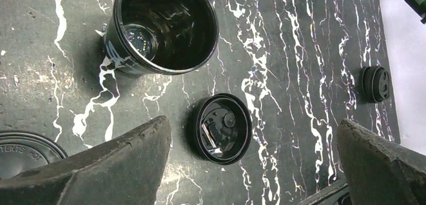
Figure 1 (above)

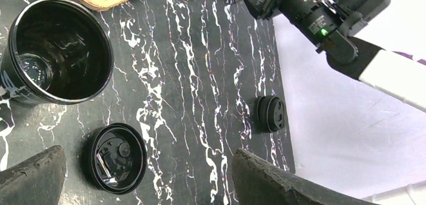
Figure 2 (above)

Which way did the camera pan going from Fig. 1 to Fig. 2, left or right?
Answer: right
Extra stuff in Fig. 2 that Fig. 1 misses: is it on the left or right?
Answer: right
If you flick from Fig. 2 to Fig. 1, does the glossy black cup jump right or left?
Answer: right
